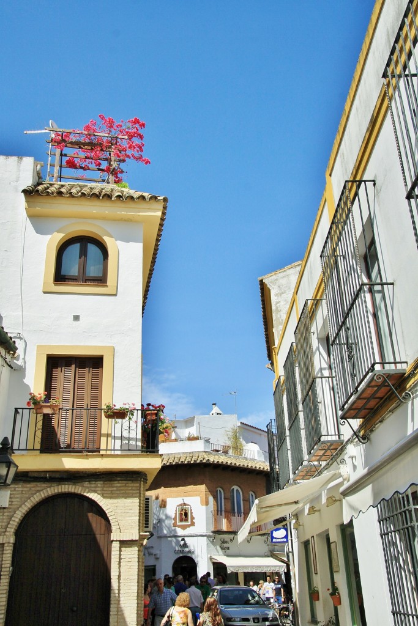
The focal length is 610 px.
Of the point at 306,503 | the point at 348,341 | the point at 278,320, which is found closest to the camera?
the point at 348,341

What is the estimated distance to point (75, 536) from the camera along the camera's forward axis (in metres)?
11.7

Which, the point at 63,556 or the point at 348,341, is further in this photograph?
the point at 63,556

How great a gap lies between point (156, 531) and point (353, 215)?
31.2 meters

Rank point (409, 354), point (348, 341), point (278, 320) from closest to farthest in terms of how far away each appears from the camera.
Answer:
point (409, 354), point (348, 341), point (278, 320)

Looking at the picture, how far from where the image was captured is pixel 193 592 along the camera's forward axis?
14.1 metres

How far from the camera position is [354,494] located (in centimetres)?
886

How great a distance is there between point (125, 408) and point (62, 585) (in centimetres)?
348

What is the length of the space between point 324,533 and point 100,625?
4730 mm

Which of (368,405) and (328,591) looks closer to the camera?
(368,405)

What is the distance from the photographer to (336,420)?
10961mm

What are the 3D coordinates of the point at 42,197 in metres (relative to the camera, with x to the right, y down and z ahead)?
(-3.86, -2.68, 14.14)

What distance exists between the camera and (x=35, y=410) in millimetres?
12305

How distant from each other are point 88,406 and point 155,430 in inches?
60.3

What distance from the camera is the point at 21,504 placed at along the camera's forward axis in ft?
38.6

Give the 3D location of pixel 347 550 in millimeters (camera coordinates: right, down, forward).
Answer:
(2409, 4141, 10609)

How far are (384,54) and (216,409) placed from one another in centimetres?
4790

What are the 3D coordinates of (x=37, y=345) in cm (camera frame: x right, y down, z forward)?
(-370, 69, 1311)

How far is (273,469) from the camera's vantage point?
18.3 meters

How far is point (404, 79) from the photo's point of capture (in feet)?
20.0

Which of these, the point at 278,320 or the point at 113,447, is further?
the point at 278,320

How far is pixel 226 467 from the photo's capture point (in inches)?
1468

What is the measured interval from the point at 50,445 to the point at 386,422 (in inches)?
298
